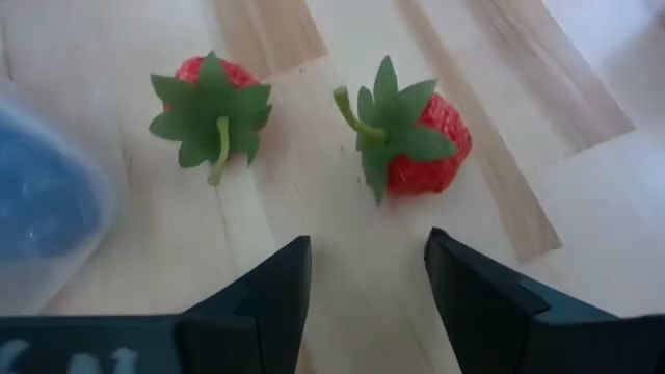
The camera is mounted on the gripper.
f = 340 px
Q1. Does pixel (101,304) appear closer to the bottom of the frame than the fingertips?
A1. Yes.

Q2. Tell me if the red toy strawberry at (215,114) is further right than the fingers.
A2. No.

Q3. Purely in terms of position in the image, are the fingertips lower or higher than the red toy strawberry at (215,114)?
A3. Lower.

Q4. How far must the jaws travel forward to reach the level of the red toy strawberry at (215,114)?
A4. 0.7 centimeters.

